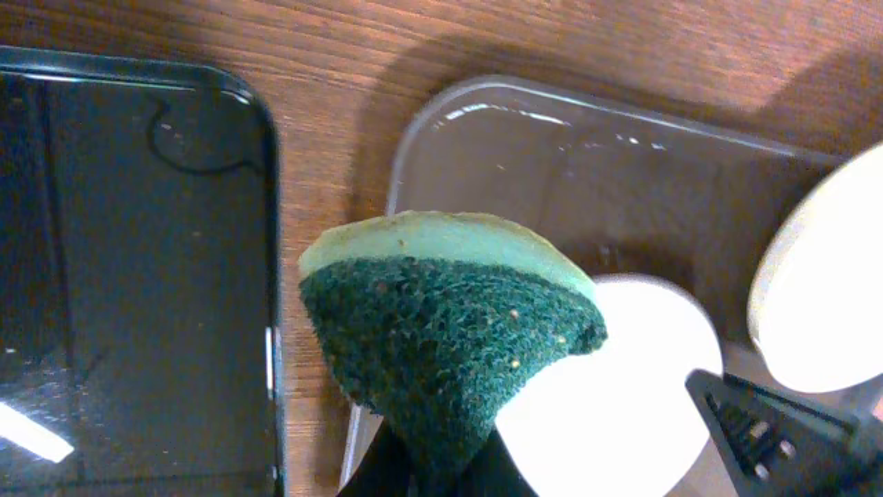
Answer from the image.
**Planning a pinch grasp on the green sponge: how wide is it? No need to be exact.**
~2 inches

**Estimate the camera's range to the green sponge. No need to be exact.**
~3 inches

